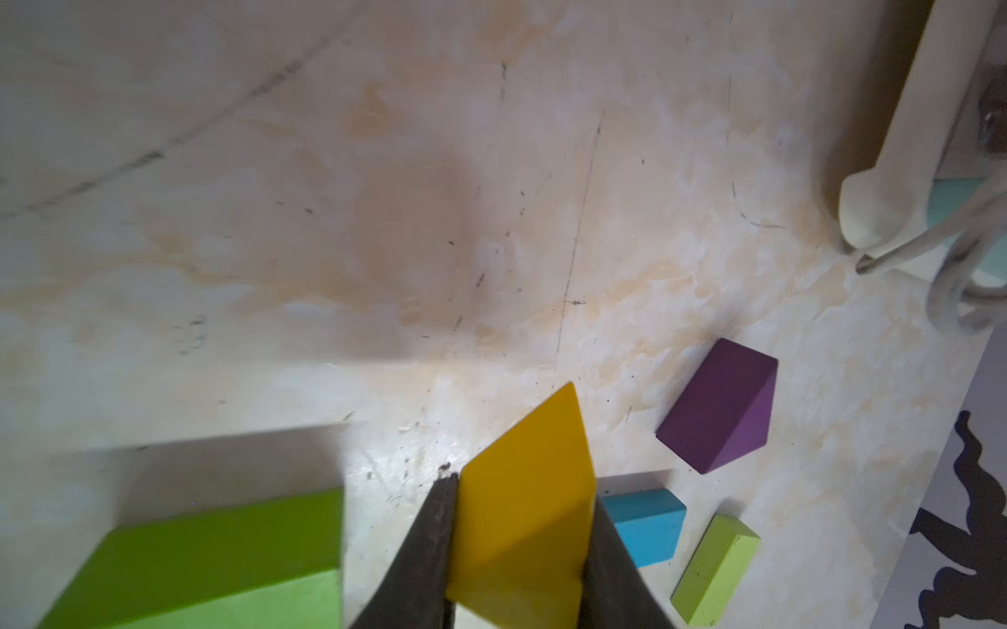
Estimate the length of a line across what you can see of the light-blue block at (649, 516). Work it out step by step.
Actual size ≈ 3.8 cm
Edges: (637, 492), (671, 557)
Size in pixels = sqrt((671 - 637)^2 + (557 - 492)^2) = 73 px
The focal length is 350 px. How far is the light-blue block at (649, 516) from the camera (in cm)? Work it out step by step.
Depth = focal length * actual size / size in pixels = 350 * 3.8 / 73 = 18.2 cm
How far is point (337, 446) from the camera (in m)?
0.116
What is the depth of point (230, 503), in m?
0.108
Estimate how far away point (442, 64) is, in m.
0.102
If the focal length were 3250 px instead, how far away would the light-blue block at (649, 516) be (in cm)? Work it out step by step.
Depth = focal length * actual size / size in pixels = 3250 * 3.8 / 73 = 169.2 cm
